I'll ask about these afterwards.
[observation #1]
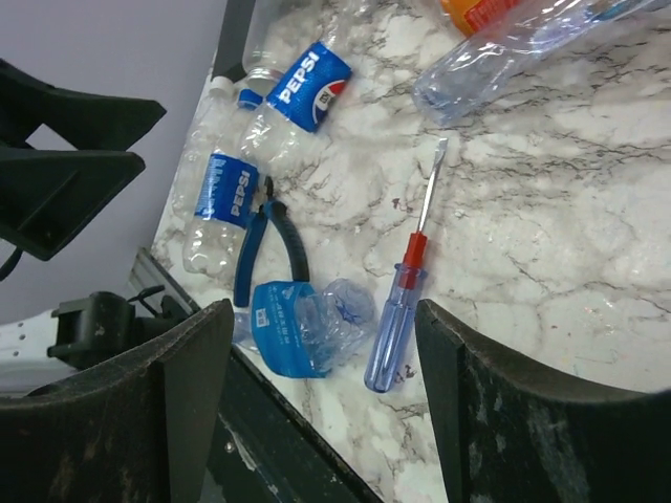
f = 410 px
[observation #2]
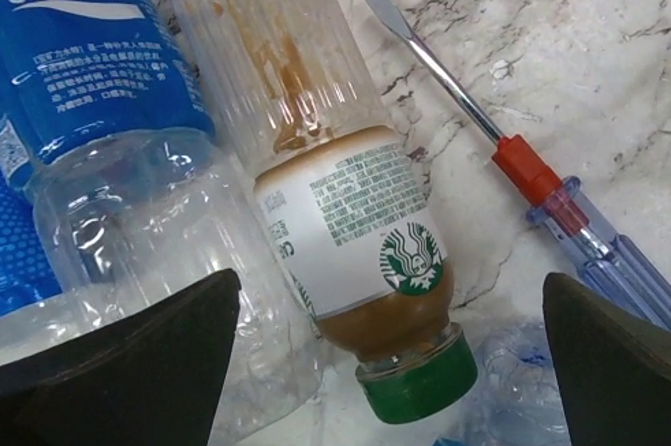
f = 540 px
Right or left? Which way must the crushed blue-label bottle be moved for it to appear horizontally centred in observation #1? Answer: right
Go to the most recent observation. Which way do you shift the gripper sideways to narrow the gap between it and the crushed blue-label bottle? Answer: left
